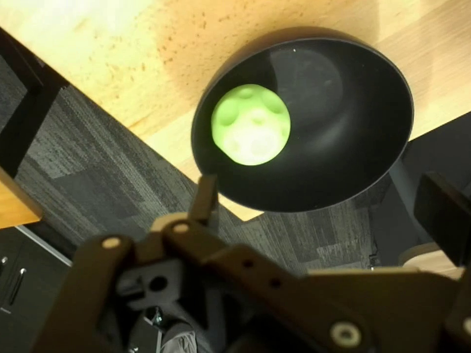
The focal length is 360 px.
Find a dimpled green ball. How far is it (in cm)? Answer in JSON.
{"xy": [251, 125], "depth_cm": 26.6}
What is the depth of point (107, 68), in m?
0.287
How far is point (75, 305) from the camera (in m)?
0.080
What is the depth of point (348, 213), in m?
1.949
